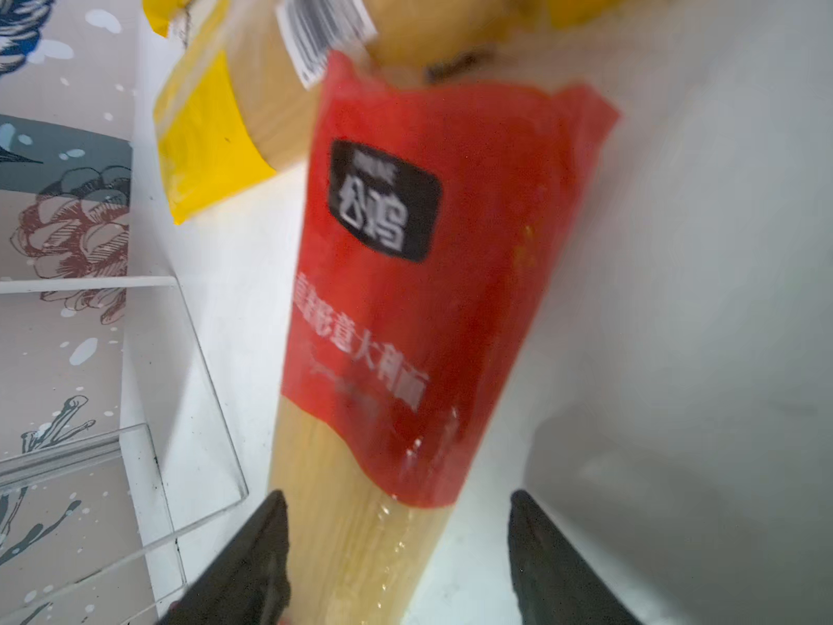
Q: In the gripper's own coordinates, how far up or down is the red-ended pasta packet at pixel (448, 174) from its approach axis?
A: Shift 7.8 centimetres up.
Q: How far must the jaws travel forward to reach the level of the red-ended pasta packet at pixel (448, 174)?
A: Approximately 1.6 centimetres.
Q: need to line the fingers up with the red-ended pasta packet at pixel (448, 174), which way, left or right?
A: Right for the red-ended pasta packet at pixel (448, 174).
